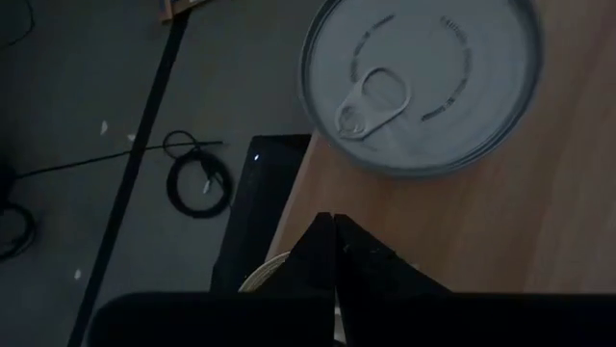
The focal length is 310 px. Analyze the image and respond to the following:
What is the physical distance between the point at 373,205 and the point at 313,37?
75mm

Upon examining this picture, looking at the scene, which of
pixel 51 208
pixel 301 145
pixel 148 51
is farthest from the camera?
pixel 51 208

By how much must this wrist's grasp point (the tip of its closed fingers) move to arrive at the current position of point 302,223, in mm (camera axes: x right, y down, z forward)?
(-14, 3, 39)

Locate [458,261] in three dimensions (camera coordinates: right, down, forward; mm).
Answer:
(62, 35, 129)

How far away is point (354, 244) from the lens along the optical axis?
0.264 feet

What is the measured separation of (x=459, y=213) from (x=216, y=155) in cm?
124.7

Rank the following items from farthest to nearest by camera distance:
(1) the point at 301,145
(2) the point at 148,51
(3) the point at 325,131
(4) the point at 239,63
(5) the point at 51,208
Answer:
(5) the point at 51,208 > (2) the point at 148,51 > (4) the point at 239,63 > (1) the point at 301,145 > (3) the point at 325,131

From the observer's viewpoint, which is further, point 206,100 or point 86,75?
point 86,75

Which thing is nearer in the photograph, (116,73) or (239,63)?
(239,63)

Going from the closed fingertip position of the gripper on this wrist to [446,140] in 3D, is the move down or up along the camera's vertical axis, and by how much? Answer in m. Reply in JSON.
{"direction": "up", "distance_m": 0.031}

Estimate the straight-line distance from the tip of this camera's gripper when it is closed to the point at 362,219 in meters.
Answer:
0.03

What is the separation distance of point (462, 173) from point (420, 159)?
0.118ft

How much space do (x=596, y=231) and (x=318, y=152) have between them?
113 millimetres

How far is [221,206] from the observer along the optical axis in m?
1.27

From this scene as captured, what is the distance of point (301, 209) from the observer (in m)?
0.15

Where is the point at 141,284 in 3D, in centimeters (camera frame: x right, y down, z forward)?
(-75.3, 48.2, 137.8)

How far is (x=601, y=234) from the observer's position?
11.6 centimetres

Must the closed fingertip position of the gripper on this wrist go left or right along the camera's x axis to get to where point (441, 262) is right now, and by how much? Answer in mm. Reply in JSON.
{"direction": "right", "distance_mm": 45}

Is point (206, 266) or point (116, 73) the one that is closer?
point (206, 266)

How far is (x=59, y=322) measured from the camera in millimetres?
1498

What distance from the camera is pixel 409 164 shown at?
107 millimetres

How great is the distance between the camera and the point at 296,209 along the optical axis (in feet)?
0.49

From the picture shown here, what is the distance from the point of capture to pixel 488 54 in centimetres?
10.0

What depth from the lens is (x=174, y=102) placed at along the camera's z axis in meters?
1.35

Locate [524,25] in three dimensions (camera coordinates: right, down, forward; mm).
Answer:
(68, -48, 98)

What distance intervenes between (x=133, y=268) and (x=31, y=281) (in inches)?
25.30

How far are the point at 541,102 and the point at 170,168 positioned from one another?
55.19 inches
